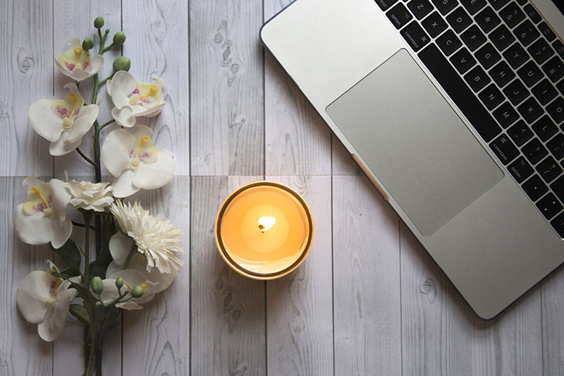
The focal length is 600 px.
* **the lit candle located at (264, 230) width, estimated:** 8 centimetres.
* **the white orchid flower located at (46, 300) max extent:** 6 centimetres.
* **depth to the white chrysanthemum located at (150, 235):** 45 centimetres.
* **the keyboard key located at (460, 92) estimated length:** 9 centimetres.
